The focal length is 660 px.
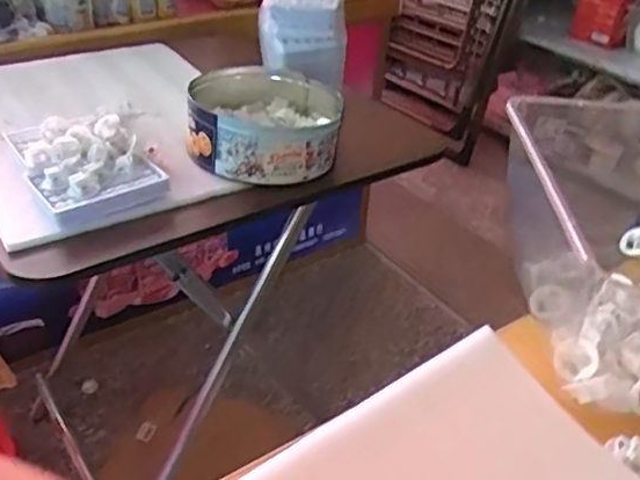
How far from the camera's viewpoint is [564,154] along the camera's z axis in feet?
7.301

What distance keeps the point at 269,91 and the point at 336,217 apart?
2.857 feet

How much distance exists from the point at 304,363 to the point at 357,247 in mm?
409

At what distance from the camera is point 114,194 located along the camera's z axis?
27.03 inches

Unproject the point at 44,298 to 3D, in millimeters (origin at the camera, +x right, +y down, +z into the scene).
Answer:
(-569, 121, 1339)

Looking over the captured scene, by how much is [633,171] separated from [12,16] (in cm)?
180.4

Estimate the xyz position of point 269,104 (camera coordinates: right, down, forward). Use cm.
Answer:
(-6.7, -17.9, 86.9)

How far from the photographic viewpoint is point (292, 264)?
5.488 feet

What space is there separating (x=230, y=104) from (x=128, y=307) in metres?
0.790

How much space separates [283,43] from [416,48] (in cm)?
149.7

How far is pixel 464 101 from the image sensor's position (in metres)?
2.216

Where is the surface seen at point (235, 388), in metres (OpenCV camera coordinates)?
(-0.194, 0.343, 1.508)

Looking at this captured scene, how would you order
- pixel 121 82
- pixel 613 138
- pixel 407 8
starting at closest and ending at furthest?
pixel 121 82, pixel 613 138, pixel 407 8

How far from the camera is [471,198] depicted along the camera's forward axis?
2.192 m

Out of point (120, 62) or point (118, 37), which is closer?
point (120, 62)

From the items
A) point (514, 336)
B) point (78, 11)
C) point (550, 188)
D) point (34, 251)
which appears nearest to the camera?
point (550, 188)

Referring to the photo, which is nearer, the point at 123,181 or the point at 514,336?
the point at 514,336

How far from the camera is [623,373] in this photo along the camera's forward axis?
49.5 centimetres

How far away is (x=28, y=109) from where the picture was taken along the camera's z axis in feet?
2.962

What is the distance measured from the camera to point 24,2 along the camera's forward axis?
1136 millimetres

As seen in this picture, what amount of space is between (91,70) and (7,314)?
604 millimetres

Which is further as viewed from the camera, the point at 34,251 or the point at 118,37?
the point at 118,37

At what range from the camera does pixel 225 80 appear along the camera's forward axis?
84.9cm
